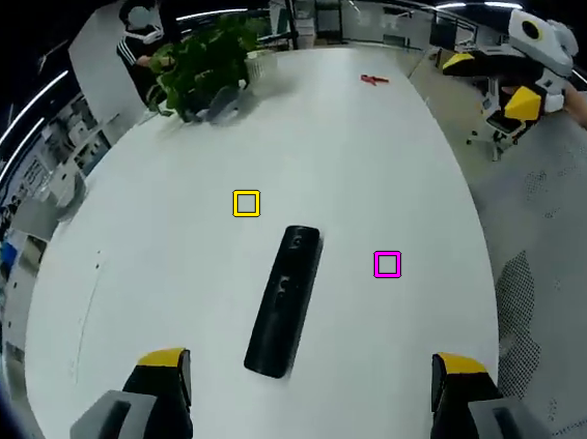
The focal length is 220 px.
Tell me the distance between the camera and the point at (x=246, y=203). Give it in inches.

The point at (x=246, y=203) sits about 11.2 inches away.

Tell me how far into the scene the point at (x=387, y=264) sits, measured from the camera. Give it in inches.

Maybe 8.0 inches.

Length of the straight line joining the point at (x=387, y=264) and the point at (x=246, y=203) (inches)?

My estimate is 7.4 inches.

